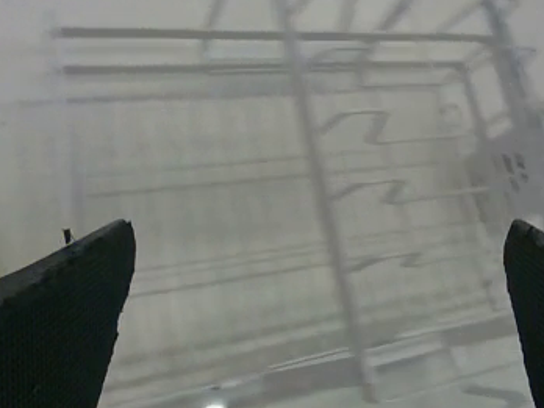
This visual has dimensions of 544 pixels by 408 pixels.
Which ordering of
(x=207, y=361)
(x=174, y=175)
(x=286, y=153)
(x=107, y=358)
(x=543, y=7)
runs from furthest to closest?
(x=543, y=7), (x=286, y=153), (x=174, y=175), (x=207, y=361), (x=107, y=358)

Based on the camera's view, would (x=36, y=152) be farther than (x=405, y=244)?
No

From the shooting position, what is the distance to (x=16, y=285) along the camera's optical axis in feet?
0.364

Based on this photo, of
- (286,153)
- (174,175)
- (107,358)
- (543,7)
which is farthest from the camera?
(543,7)

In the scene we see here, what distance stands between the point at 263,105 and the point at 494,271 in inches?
11.27

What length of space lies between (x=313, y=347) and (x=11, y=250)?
0.824 ft

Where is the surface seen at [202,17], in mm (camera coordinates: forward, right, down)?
(599, -68, -183)

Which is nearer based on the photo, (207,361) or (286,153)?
(207,361)

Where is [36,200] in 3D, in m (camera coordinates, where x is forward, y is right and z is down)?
(0.505, -0.184, -0.003)

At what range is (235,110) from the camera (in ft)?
1.896

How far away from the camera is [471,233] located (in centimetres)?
60.9

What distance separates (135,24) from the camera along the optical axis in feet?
1.893

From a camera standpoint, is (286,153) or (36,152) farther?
(286,153)

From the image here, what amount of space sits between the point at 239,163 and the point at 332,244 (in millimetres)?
112

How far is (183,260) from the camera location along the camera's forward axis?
20.57 inches

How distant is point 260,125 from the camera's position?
581 millimetres

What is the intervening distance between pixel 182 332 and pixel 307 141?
0.688 ft

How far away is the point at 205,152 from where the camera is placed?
1.826 feet

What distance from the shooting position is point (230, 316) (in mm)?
519

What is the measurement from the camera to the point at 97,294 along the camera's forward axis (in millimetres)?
136

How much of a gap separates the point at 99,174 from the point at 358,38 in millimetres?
296

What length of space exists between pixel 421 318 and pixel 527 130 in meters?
0.200

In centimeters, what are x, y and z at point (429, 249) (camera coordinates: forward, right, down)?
(58.9, 15.4, 4.4)
